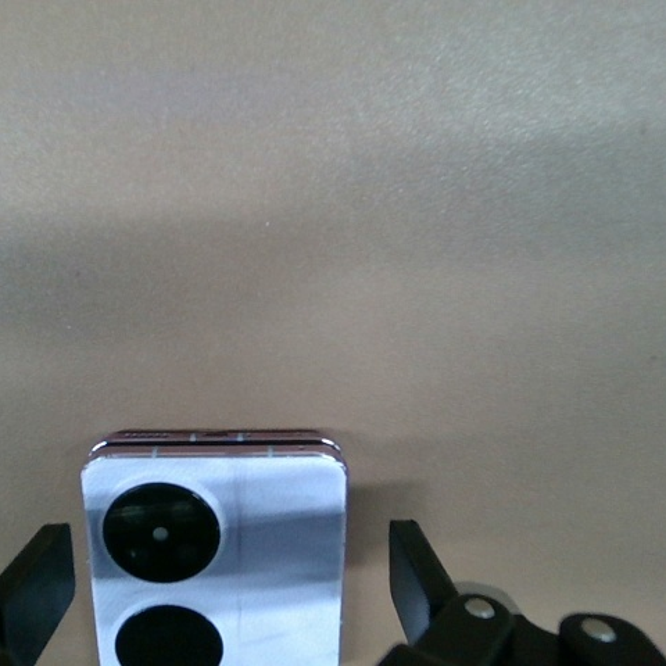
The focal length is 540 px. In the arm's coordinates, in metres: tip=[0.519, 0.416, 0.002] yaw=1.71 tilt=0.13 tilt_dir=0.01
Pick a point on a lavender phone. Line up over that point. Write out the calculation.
Lavender phone: pixel (215, 555)
Spot straight below the gripper: (231, 530)
Error right in the image: about -0.004 m
Error up in the image: about 0.003 m
Image right, in the arm's axes = (cos(yaw), sin(yaw)) = (cos(1.71), sin(1.71)) = (-0.139, 0.990)
Image up, in the arm's axes = (-sin(yaw), cos(yaw)) = (-0.990, -0.139)
Move = error right * image right + error up * image up = -0.004 * (-0.139, 0.990) + 0.003 * (-0.990, -0.139) = (-0.002, -0.004) m
Target = tip + move = (0.519, 0.416) + (-0.002, -0.004) = (0.517, 0.412) m
Length of the move = sqrt((-0.002)^2 + (-0.004)^2) = 0.004 m
Already lined up (within 0.02 m)? 0.004 < 0.02, so yes
